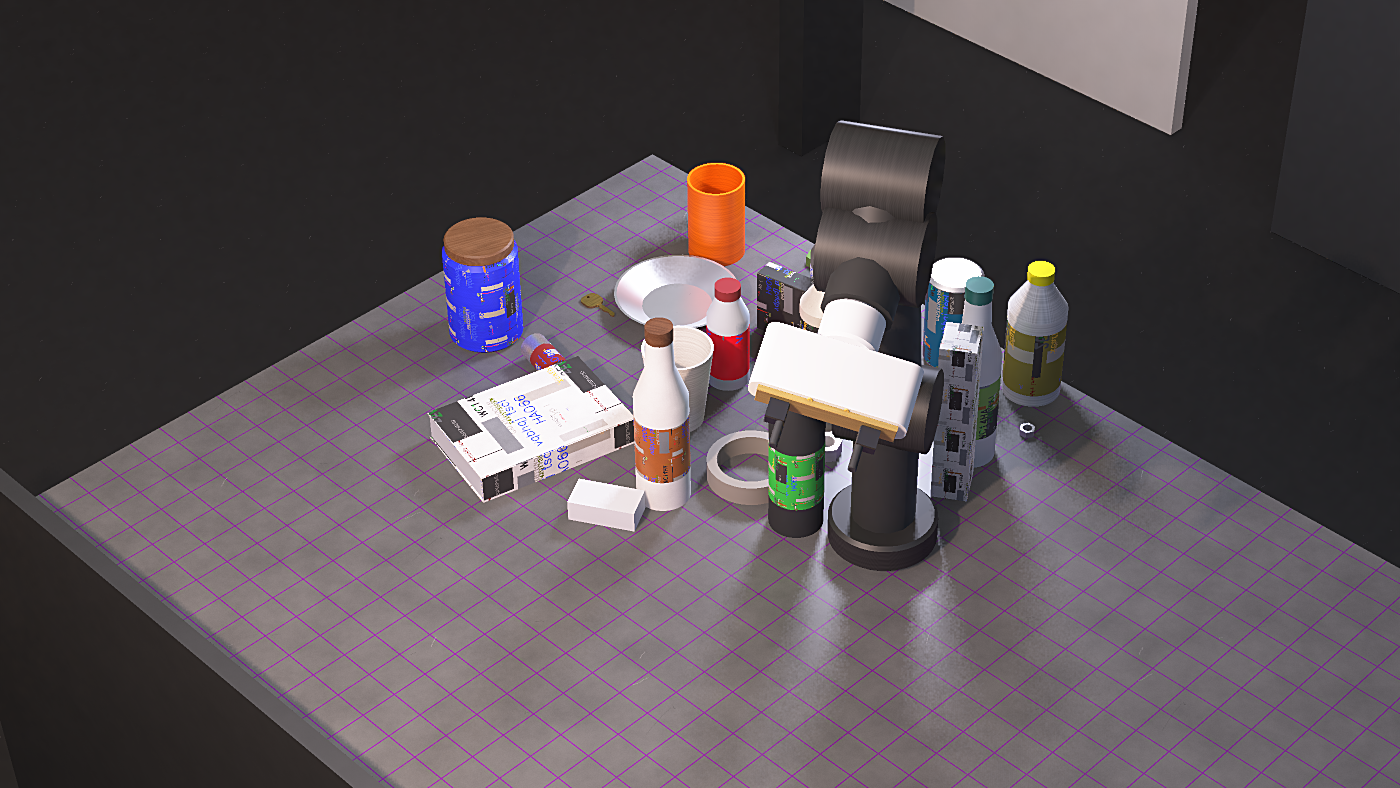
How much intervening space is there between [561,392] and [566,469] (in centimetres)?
10.0

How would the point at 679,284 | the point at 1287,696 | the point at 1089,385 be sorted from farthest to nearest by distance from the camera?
the point at 1089,385
the point at 679,284
the point at 1287,696

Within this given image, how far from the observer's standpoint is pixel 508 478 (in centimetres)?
272.0

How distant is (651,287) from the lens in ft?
9.890

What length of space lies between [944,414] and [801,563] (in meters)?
0.220

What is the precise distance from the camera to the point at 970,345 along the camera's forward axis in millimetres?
2593

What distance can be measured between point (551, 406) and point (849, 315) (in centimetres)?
63.0

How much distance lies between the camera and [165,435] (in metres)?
2.817

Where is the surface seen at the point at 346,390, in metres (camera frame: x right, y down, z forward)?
(-0.410, -0.004, 2.876)

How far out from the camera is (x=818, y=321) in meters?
2.814

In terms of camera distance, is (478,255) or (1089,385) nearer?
(478,255)

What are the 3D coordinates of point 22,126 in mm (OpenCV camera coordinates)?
(-1241, -490, 4543)

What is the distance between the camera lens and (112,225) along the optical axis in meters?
4.294

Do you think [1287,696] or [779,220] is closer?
[1287,696]

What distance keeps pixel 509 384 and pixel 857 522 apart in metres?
0.454

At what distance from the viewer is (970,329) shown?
2614 mm

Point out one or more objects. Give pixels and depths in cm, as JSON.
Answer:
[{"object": "book", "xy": [531, 428], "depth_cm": 276.2}]

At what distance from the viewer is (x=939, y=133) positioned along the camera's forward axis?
14.716 feet
